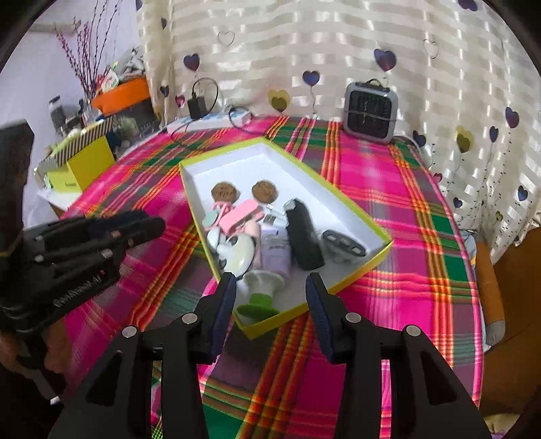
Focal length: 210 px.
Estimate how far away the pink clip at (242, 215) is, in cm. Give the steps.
Actual size ≈ 4.6 cm
Opposite edges: (221, 229), (259, 205)
Apparent size = √((259 − 221)² + (229 − 205)²) = 45 px
Distance from the camera = focal length × actual size ÷ apparent size = 210 × 4.6 ÷ 45 = 21.5 cm
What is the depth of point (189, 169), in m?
0.32
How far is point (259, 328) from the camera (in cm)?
13.6
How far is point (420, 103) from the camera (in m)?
0.35
